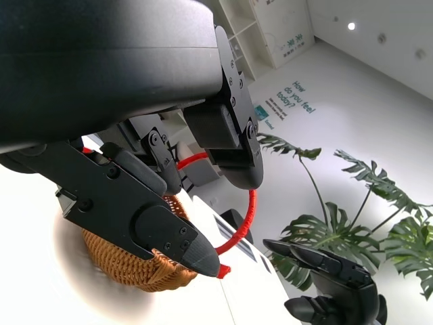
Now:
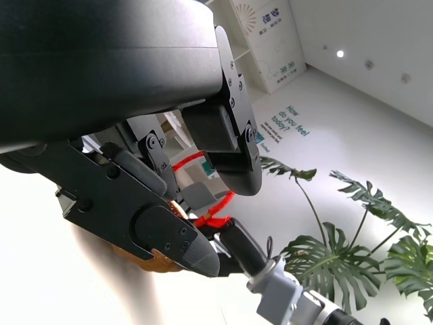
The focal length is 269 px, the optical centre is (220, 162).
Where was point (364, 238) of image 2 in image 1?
[365, 217]
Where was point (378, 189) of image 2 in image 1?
[382, 169]
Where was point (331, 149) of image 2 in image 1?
[336, 127]
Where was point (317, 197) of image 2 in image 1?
[321, 176]
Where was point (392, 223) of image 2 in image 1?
[395, 203]
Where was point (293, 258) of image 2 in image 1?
[294, 236]
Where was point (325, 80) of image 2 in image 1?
[333, 54]
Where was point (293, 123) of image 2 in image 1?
[299, 100]
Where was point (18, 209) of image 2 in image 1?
[17, 207]
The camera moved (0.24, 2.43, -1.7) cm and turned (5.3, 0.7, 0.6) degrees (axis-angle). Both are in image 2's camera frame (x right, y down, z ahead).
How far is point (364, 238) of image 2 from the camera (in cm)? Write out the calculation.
In image 1: (365, 217)
Lens distortion: small
With the camera's turn undone = (365, 217) rotated by (-5.3, -0.7, -0.6) degrees = (365, 241)
Parallax in y = 241 - 238 = 3 px, too small to triangulate
Depth: about 233.3 cm
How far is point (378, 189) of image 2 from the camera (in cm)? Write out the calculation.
In image 1: (382, 169)
Lens distortion: small
With the camera's turn undone = (382, 169) rotated by (-5.3, -0.7, -0.6) degrees = (379, 192)
Parallax in y = 192 - 189 = 3 px, too small to triangulate
Depth: about 232.0 cm
